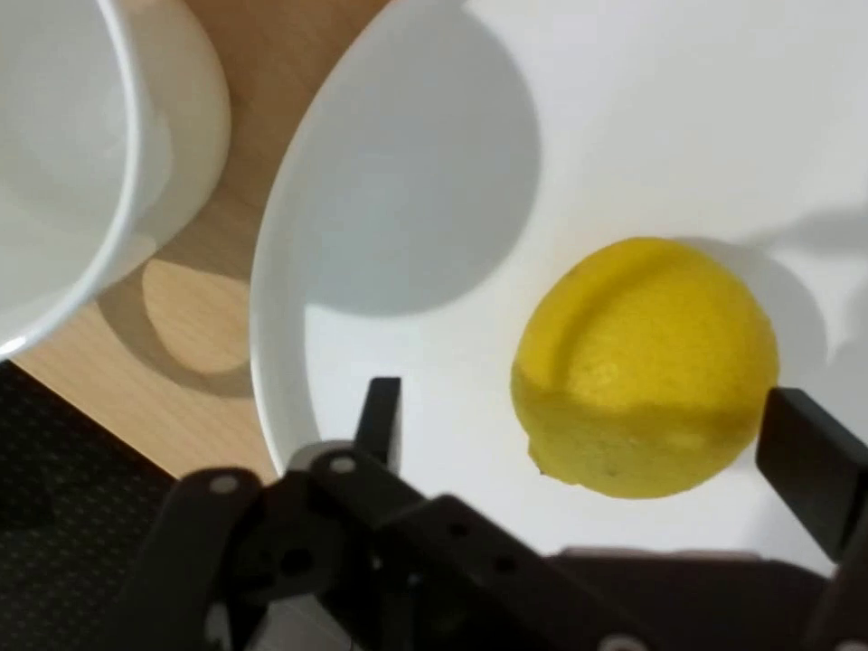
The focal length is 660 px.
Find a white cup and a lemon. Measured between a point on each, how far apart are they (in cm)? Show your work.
White cup: at (58, 105), depth ≈ 18.2 cm
Lemon: at (645, 372), depth ≈ 16.3 cm
Offset across the image ≈ 17.2 cm
Depth offset = 18.2 − 16.3 = 1.9 cm
Total distance = √(offset across the image² + depth offset²) = √(17.2² + 1.9²) = 17.3 cm
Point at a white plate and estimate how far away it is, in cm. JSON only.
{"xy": [806, 132], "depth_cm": 20.3}
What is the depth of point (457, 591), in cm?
8.2
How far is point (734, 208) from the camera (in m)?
0.21
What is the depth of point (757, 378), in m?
0.17
